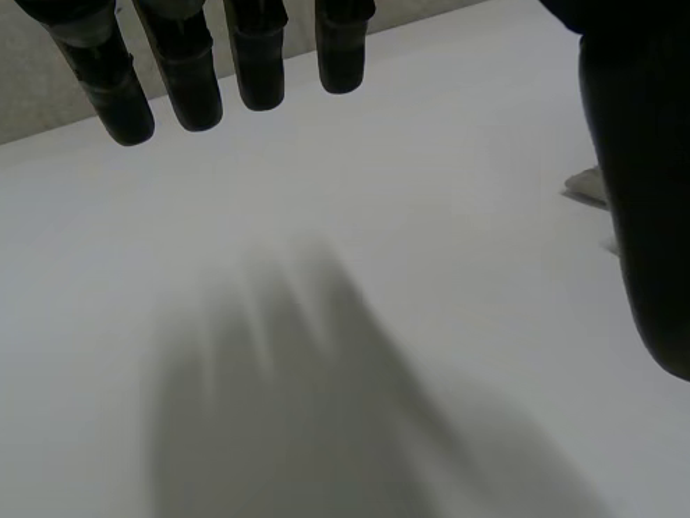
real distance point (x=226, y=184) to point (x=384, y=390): 235 millimetres.
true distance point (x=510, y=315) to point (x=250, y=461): 104 millimetres.
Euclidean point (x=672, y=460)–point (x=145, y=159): 433 millimetres.
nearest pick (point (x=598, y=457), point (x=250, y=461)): Point (x=598, y=457).
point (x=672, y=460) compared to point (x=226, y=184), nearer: Point (x=672, y=460).
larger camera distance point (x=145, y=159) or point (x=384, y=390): Point (x=145, y=159).
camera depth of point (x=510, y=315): 198 millimetres.
